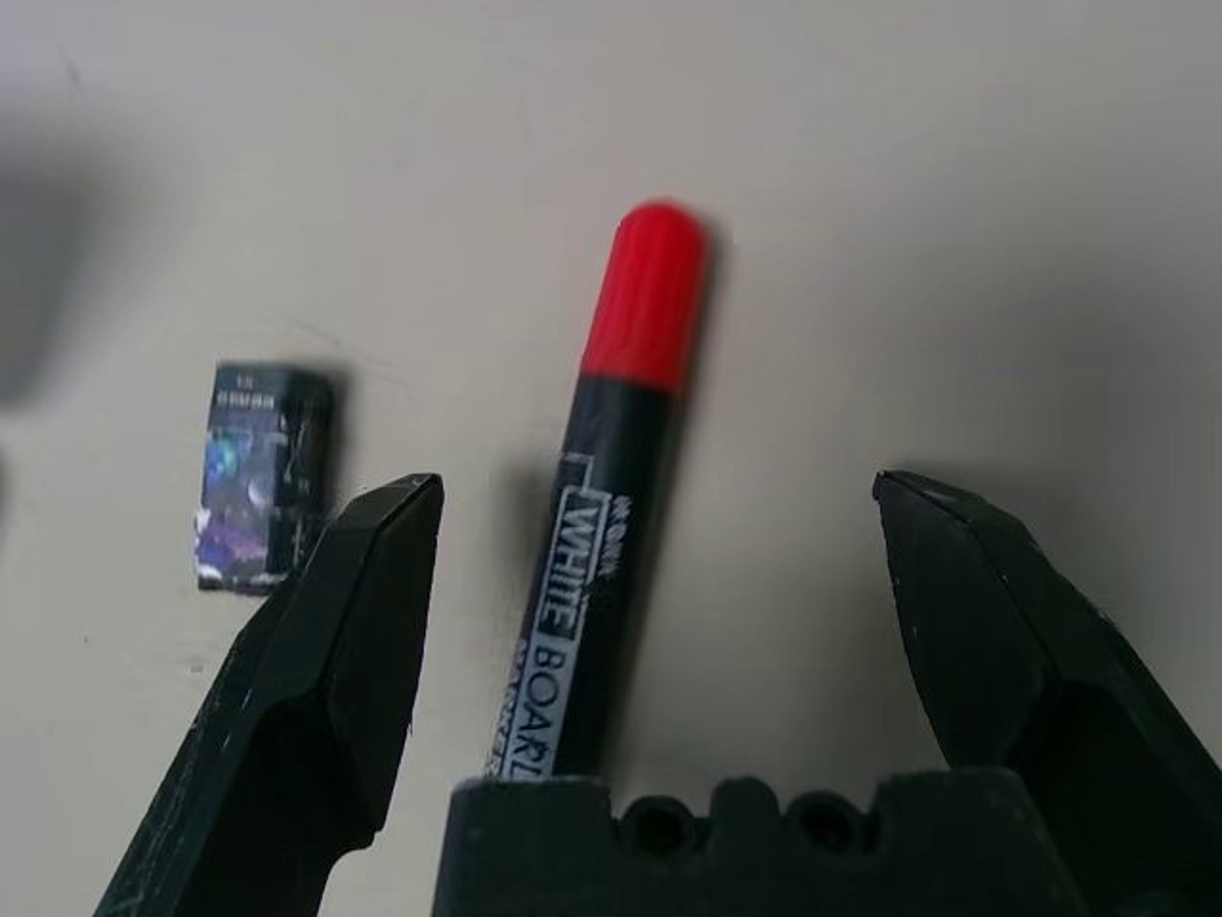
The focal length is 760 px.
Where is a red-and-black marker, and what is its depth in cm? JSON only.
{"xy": [634, 363], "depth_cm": 13.0}
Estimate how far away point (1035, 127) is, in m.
0.137
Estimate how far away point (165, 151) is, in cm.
17.3
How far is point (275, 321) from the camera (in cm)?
16.2
